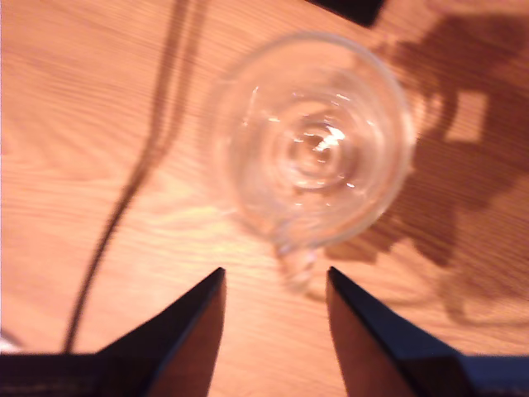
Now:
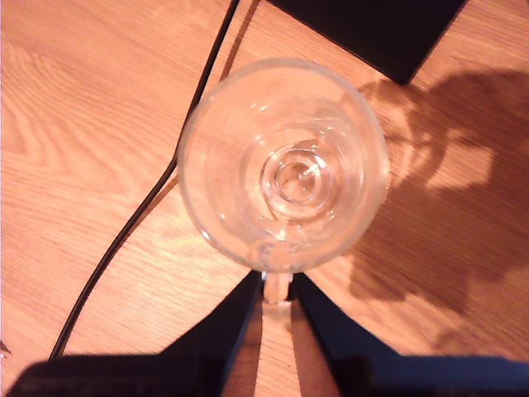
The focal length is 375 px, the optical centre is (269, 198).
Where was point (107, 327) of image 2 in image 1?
[113, 309]
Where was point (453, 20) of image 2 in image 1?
out of view
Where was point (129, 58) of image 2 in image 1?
[94, 42]
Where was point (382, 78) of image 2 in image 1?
[347, 24]
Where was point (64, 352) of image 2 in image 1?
[77, 338]
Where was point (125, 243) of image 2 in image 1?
[119, 226]
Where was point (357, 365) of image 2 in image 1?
on the gripper
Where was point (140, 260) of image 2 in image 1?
[135, 240]
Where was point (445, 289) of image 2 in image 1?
[434, 223]
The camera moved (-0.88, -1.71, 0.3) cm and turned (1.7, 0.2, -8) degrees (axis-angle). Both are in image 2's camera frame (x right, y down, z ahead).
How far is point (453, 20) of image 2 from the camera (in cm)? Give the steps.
Same point in image 1: out of view, so can't triangulate
Estimated depth ≈ 21.3 cm
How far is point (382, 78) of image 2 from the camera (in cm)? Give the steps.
Same point in image 1: (347, 24)
Lens distortion: small
Without the rotation = (347, 24) rotated by (-1.7, -0.2, 8) degrees = (367, 50)
Disparity in y = 50 - 78 = -28 px
Pixels from centre = 50 - 198 = -148 px
Depth = (focal length * move down - pixels from centre * move ahead) / disparity = (375 * (-1.71) - (-148) * 0.3) / (-28) = (-641.25 - (-44.4)) / (-28) = -596.85 / (-28) = 21.3 cm
